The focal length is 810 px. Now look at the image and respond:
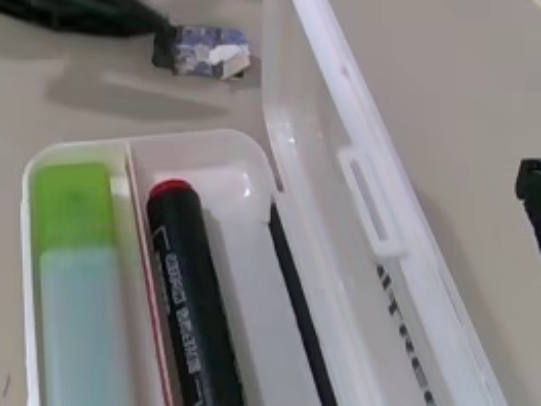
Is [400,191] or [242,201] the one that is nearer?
[400,191]

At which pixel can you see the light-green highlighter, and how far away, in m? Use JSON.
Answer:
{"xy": [82, 341], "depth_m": 0.242}

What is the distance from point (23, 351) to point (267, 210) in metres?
0.094

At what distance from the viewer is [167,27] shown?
31.0cm

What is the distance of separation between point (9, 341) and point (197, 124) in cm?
10.6

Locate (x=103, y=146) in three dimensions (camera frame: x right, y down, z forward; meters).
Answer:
(-0.059, -0.020, 0.278)

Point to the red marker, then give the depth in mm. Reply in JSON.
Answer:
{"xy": [203, 380], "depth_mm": 234}

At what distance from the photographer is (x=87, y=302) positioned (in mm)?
249

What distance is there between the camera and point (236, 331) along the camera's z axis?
255 millimetres

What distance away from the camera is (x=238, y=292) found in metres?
0.263

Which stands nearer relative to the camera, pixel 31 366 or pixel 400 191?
pixel 400 191

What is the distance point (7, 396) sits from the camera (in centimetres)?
23.0

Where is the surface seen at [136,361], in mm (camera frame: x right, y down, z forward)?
(-41, 47, 245)

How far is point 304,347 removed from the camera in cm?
25.5

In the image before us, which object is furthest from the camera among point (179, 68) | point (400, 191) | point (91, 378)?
point (179, 68)

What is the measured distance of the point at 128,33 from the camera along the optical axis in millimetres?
295

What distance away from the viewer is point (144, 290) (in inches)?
10.17

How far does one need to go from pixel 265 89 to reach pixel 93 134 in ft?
0.212

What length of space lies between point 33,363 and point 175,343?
0.042 metres
